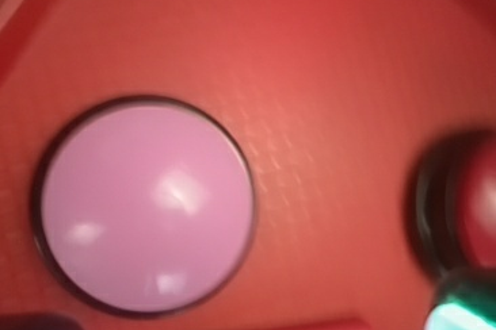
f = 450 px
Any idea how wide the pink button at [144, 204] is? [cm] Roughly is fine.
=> 7 centimetres
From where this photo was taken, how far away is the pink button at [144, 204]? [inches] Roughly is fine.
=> 6 inches
